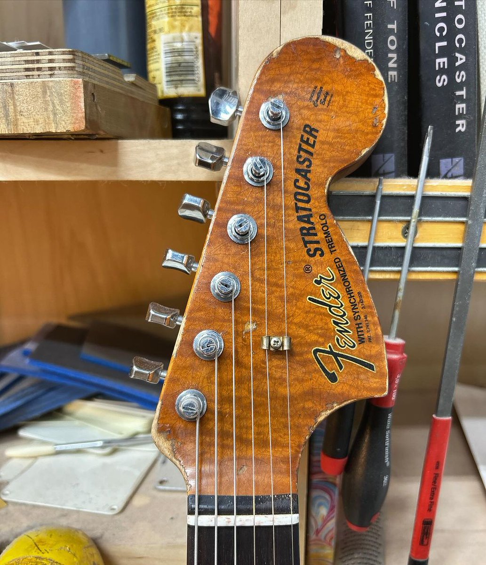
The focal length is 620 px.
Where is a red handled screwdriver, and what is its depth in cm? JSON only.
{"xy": [378, 411], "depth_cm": 28.3}
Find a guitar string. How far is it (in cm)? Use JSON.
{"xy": [216, 460], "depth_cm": 24.6}
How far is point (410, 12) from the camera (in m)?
0.277
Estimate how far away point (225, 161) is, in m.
0.249
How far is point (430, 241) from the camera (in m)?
0.271
